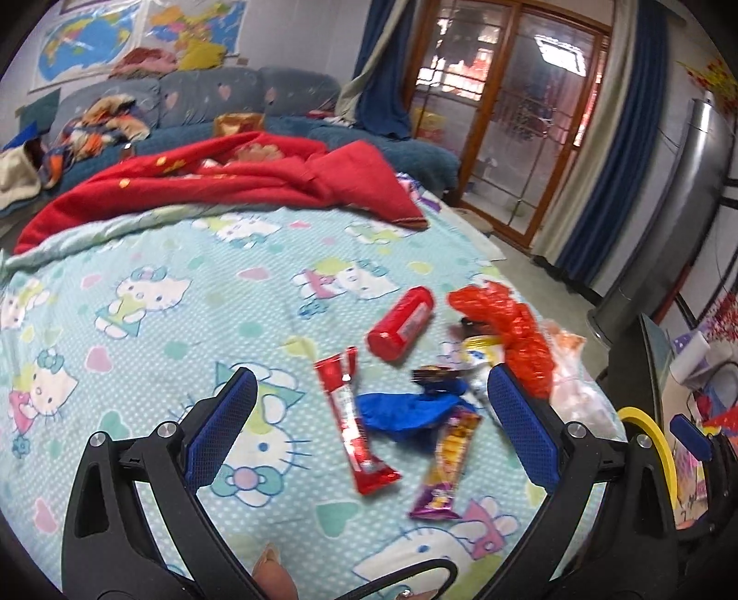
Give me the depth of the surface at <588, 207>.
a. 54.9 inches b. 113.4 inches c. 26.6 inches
a.

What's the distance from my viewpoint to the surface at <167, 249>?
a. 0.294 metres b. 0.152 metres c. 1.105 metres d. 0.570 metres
a.

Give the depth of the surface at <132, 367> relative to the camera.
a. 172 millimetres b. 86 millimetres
a.

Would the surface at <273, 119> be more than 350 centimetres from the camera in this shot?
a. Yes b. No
b.

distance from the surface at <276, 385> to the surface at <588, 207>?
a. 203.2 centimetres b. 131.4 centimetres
a.

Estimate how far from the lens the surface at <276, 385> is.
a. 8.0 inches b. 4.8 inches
a.

